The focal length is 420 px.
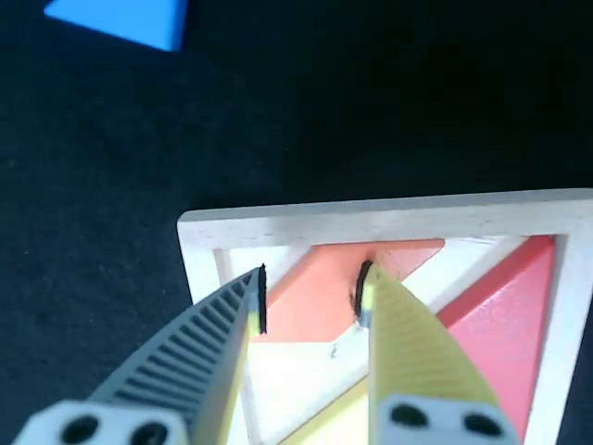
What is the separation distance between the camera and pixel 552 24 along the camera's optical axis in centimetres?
10.5

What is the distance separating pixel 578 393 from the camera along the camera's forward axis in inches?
5.65

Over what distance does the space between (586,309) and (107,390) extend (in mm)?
131

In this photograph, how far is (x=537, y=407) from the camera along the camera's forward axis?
141 mm

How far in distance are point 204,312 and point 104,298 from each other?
66mm

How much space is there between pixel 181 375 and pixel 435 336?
0.187 ft

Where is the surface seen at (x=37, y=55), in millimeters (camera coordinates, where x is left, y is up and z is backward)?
(76, 49, -123)

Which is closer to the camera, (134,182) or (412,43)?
(412,43)

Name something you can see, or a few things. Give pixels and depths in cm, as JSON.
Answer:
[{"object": "red triangle", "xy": [500, 314], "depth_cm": 12.9}, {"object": "blue triangle", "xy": [126, 19], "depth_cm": 11.2}, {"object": "square wooden tray", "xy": [371, 222], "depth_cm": 12.3}]

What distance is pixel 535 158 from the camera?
117mm

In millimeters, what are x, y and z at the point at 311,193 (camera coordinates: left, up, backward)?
(-5, 9, -128)

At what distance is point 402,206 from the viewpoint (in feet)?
0.40

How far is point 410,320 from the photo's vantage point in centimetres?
10.3

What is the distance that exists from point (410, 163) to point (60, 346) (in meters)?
0.15

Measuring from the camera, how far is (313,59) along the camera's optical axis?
114 mm

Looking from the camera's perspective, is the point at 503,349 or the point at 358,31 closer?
the point at 358,31

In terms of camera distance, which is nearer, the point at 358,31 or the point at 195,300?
the point at 358,31

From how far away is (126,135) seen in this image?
128 mm
